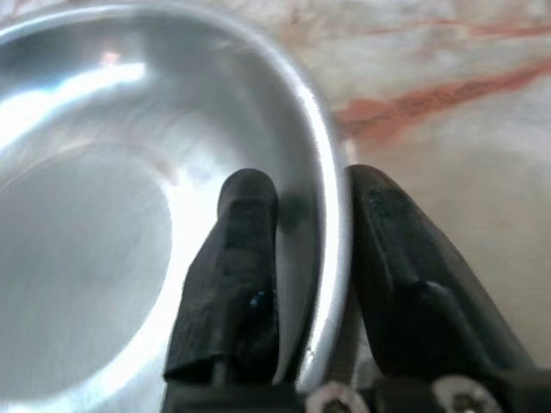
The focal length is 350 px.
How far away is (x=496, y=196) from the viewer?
0.093 metres

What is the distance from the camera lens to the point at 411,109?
0.114 metres

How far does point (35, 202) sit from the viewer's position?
13.0cm

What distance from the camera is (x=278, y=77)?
0.316 ft

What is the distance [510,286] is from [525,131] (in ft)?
0.156

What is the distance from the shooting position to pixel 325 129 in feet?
0.276

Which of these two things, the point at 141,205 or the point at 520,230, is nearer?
the point at 520,230

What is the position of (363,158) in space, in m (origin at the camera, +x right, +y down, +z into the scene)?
(0.028, -0.015, 0.110)

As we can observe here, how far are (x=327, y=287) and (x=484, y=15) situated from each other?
11.9 cm

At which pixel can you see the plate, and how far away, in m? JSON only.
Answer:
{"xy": [95, 232], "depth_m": 0.117}

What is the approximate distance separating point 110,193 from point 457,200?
0.113m

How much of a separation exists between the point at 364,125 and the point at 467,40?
0.049m

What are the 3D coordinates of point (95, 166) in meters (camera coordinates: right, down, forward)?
(-0.068, -0.015, 0.131)

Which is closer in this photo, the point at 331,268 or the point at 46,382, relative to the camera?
the point at 331,268

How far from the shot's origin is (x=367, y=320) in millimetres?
65

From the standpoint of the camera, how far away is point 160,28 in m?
0.121

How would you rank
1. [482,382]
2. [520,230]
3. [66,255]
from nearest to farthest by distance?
[482,382], [520,230], [66,255]

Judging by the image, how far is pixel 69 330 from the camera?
0.103m
